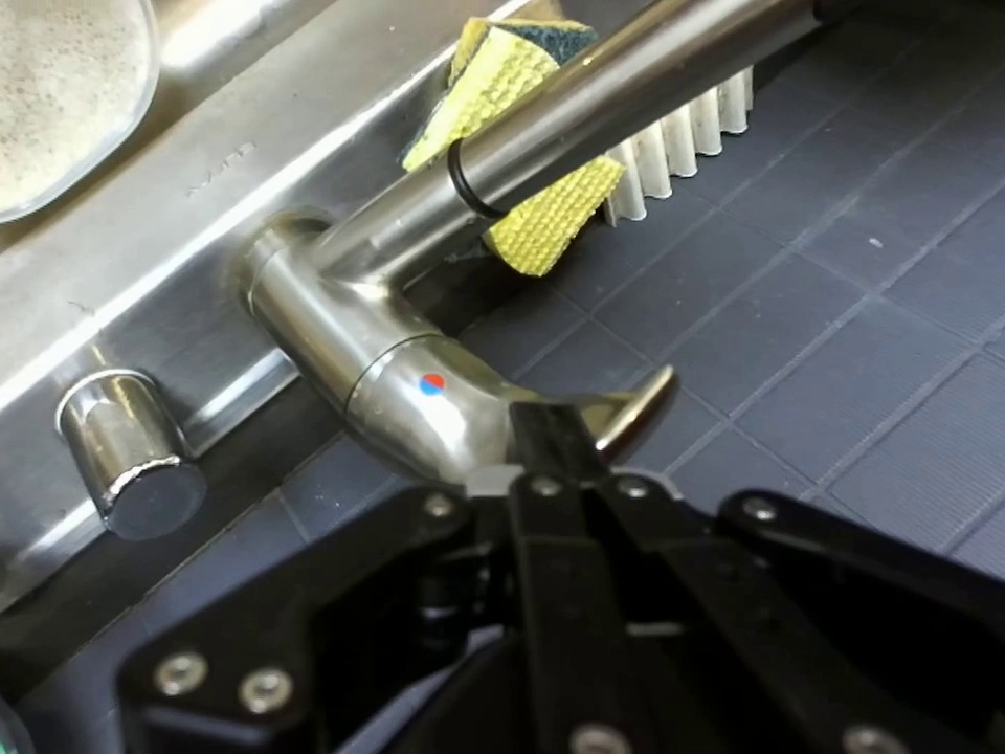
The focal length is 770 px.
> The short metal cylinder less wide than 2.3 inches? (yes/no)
yes
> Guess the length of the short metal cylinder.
3 inches
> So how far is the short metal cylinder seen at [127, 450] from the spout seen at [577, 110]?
8 inches
